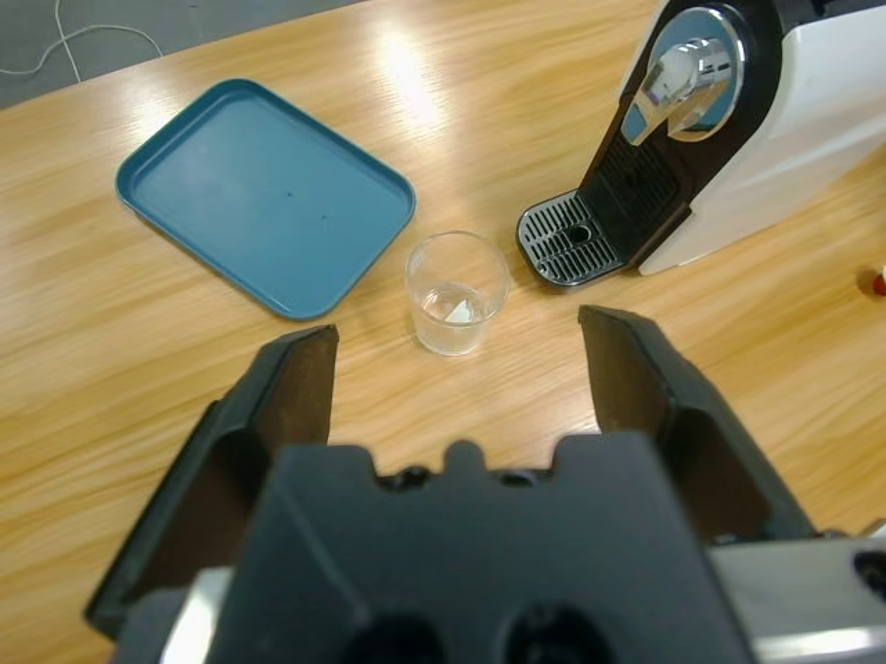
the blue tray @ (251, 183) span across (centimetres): 23.7
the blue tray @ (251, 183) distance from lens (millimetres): 379
